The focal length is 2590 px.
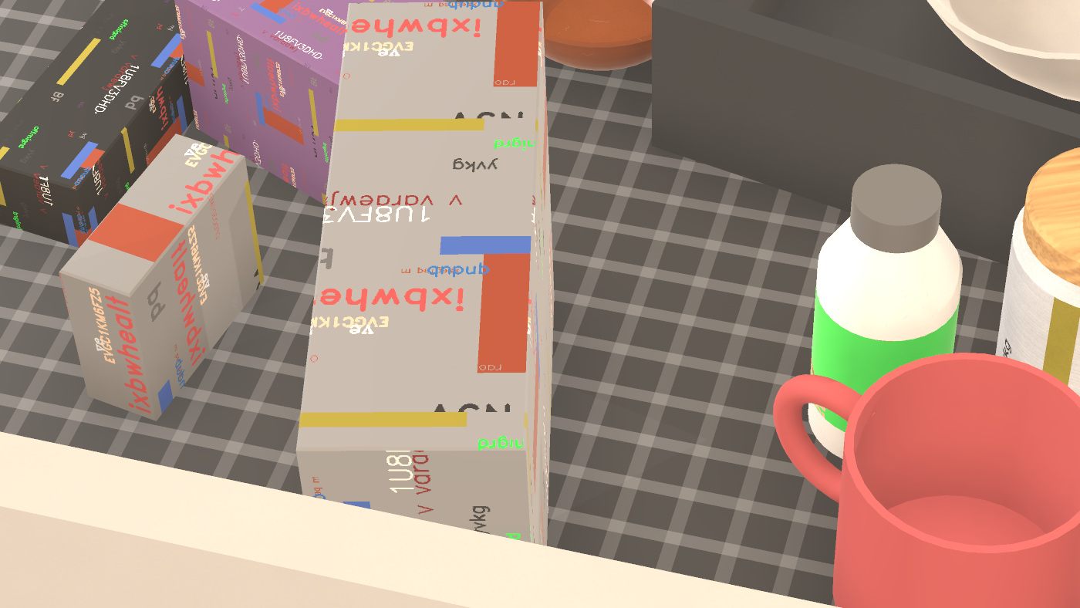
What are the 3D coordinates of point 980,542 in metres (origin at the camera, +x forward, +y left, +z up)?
(0.907, -0.154, -0.083)

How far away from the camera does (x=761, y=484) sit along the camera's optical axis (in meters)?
0.93

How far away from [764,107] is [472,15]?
6.56 inches

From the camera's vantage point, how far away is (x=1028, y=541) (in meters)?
0.81

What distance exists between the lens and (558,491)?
3.062 ft

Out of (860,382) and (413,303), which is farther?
(860,382)

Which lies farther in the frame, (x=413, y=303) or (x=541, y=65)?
(x=541, y=65)

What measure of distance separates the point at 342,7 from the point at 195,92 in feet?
0.28

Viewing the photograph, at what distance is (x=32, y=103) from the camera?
1.03 metres

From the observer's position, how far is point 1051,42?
42.10 inches

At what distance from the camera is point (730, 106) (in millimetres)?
1020

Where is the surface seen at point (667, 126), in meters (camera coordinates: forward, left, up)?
(1.046, -0.052, 0.071)

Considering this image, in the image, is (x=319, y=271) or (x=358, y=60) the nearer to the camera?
(x=319, y=271)

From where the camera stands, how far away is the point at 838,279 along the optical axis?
886 mm

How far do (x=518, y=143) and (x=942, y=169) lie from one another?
21.5 centimetres

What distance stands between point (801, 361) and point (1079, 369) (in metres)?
0.11

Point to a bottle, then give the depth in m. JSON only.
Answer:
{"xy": [882, 288], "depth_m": 0.877}

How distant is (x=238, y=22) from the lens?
1.00 meters
